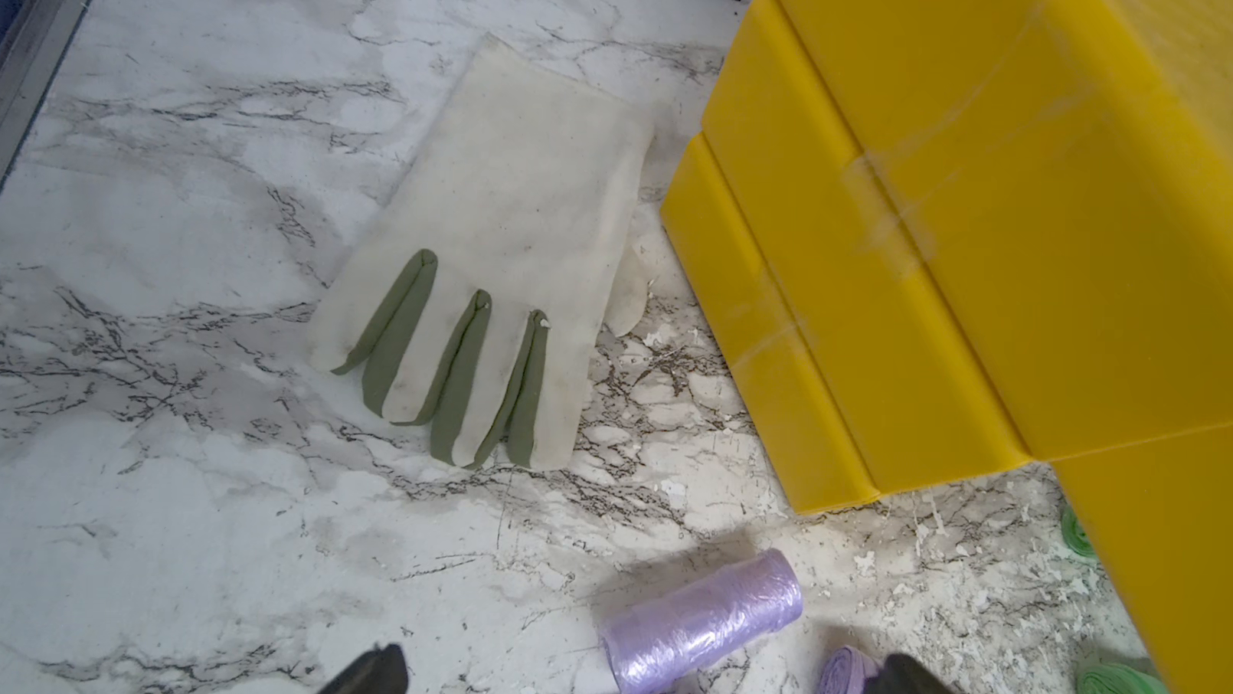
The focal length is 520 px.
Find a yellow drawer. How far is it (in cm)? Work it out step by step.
Location: (912, 393)
Edge pixels: (726, 60), (957, 479)
Span in pixels = √((957 − 726)² + (479 − 60)²) = 478 px
True span ≈ 19.7 cm
Distance from the camera = focal length × true span ÷ span in pixels = 520 × 19.7 ÷ 478 = 21.4 cm
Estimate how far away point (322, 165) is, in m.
0.304
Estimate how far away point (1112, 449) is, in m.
0.147
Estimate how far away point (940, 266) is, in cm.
17.7
